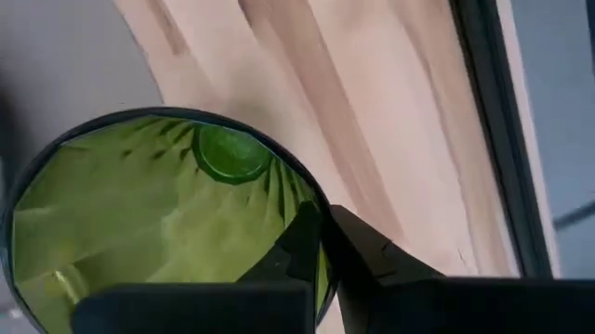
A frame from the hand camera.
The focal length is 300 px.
Q1. In this picture, how far from the camera is the spot at [179, 73]? Roughly is fine.
A1. Approximately 209mm.

Q2. In this picture, how far from the camera is the spot at [68, 265]? Roughly is fine.
A2. Approximately 129mm.

Q3. In this picture, how far from the camera is the spot at [430, 132]? Roughly is fine.
A3. Approximately 247mm.

Q4. In this picture, how far from the camera is the spot at [493, 98]? Roughly is fine.
A4. Approximately 234mm.

Q5. In this picture, how far from the camera is the spot at [501, 52]? Roughly is fine.
A5. Approximately 222mm.

